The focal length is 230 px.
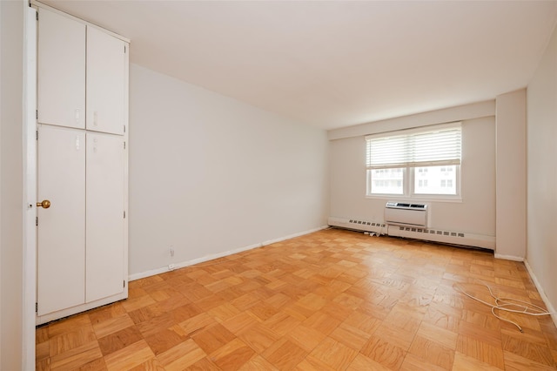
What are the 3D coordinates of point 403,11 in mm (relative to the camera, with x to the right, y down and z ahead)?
(1038, -1443, 1914)

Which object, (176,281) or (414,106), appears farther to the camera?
(414,106)

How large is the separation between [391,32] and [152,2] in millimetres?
2107

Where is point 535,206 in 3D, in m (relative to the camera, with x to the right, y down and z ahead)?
(3.10, 0.26, 2.78)

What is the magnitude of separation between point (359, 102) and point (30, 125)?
4.07 m

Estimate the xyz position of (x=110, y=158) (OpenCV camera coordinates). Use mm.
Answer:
(-1616, -264, 2221)

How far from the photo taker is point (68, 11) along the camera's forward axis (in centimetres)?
197

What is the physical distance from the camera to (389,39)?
2281 millimetres

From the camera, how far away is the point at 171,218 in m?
3.11

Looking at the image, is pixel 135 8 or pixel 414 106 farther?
pixel 414 106

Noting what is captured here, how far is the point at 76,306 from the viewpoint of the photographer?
203 cm

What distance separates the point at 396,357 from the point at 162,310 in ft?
6.42

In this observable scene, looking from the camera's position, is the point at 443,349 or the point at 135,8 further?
the point at 135,8

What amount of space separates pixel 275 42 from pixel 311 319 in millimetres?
2666

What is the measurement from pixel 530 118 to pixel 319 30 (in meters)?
3.18

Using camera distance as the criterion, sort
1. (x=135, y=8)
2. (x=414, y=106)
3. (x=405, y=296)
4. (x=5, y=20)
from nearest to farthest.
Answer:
(x=5, y=20)
(x=135, y=8)
(x=405, y=296)
(x=414, y=106)

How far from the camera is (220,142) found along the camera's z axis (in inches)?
144

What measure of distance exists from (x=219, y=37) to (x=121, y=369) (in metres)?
2.78

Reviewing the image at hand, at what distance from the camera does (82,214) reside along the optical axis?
2061mm

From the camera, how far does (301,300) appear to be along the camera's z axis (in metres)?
2.34

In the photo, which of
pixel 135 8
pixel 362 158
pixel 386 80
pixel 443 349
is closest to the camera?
pixel 443 349

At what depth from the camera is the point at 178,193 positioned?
3180 millimetres

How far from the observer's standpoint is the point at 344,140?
19.5ft
